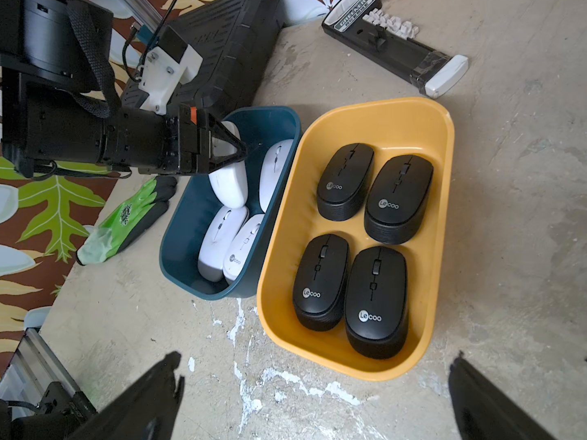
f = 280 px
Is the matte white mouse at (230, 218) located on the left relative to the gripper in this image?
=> yes
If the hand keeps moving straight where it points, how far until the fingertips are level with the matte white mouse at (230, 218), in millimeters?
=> The matte white mouse at (230, 218) is 287 mm ahead.
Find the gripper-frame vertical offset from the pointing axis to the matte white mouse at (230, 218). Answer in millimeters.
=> In gripper coordinates, the vertical correction needed to align with the matte white mouse at (230, 218) is 87 mm down.
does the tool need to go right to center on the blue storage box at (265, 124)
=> no
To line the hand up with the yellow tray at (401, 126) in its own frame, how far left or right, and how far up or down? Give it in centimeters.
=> The alignment correction needed for the yellow tray at (401, 126) in the gripper's own frame is 10.0 cm right and 3.7 cm up.
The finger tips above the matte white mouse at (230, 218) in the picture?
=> No.
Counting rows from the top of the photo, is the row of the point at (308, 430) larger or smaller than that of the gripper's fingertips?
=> The row number is larger for the point at (308, 430).
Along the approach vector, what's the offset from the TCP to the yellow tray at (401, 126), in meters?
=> 0.251 m.
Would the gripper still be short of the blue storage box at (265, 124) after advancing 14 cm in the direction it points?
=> yes
